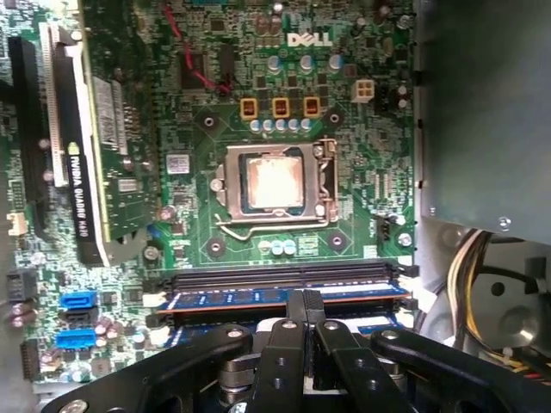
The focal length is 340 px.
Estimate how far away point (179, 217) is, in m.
0.206
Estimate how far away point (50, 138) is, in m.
0.188
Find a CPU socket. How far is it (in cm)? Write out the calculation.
Position in the image: (281, 184)
Edge pixels: (216, 194), (336, 184)
Span in the image = sqrt((336 - 216)**2 + (194 - 184)**2) = 120 px
Physical span ~ 7.2 cm
Distance from the camera = focal length * physical span / span in the image = 340 * 7.2 / 120 = 20.4 cm
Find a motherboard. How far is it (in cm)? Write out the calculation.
Position in the image: (203, 138)
Edge pixels: (8, 191), (412, 191)
Span in the image = 412 - 8 = 404 px
Physical span ~ 24.4 cm
Distance from the camera = focal length * physical span / span in the image = 340 * 24.4 / 404 = 20.5 cm
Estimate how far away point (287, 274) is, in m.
0.207
